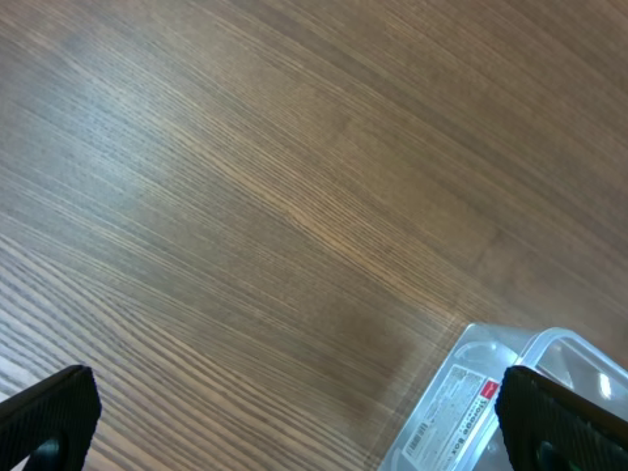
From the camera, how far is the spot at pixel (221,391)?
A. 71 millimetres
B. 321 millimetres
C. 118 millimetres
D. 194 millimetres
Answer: B
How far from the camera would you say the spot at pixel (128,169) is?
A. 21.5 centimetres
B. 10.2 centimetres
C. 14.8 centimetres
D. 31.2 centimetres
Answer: D
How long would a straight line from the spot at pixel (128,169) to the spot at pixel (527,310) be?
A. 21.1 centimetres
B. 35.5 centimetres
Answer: B
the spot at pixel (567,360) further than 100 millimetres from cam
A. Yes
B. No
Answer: A
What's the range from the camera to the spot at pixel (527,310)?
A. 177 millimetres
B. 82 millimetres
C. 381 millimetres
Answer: C
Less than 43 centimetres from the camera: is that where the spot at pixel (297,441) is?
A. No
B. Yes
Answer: B
